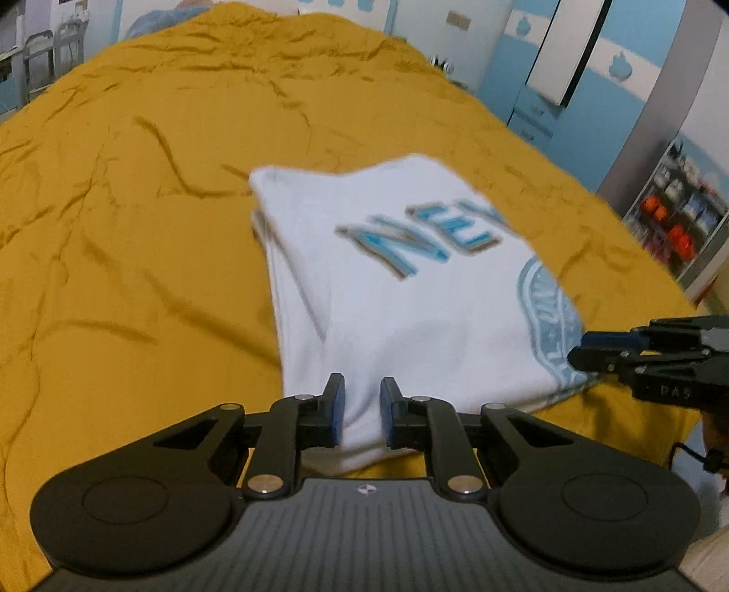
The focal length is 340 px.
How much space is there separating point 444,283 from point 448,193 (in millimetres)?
163

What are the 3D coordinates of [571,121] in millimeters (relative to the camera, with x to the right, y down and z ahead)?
(1028, -911, 1266)

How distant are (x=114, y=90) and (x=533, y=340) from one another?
1012 millimetres

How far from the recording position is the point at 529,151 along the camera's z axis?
2.390ft

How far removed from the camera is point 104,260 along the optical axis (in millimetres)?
217

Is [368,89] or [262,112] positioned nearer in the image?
[262,112]

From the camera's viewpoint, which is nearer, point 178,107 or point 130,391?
point 130,391

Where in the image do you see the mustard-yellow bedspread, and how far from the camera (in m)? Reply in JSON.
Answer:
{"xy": [136, 227], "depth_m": 0.258}

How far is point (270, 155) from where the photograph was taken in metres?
0.41

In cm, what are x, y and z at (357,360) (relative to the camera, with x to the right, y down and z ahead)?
(-0.4, 2.9, 17.6)

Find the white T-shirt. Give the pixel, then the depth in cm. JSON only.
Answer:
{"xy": [410, 291], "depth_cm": 22.2}

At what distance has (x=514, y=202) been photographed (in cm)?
46.9

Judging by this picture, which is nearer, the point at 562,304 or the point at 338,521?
the point at 338,521

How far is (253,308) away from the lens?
22.2 cm

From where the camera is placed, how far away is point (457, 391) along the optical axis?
171 mm

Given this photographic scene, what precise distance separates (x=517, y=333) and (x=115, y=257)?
31.9 centimetres

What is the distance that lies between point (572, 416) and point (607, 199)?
1.60 meters

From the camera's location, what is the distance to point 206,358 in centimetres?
18.5

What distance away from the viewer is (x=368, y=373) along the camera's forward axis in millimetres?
171
